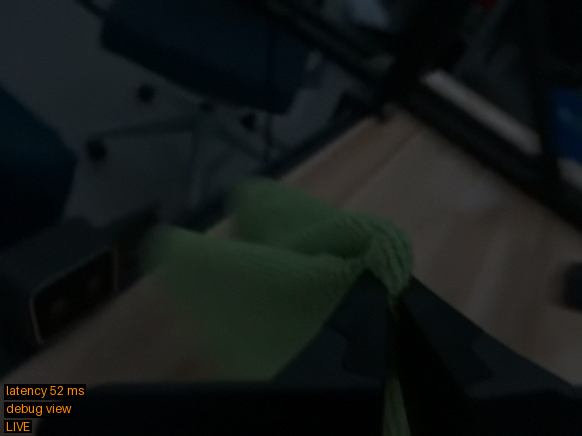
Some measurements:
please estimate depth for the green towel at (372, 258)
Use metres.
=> 0.10 m
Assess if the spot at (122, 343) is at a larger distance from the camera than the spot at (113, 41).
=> no
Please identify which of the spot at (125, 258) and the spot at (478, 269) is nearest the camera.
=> the spot at (125, 258)
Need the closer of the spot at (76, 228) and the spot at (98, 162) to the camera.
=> the spot at (76, 228)
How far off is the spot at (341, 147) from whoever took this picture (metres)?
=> 0.42 m
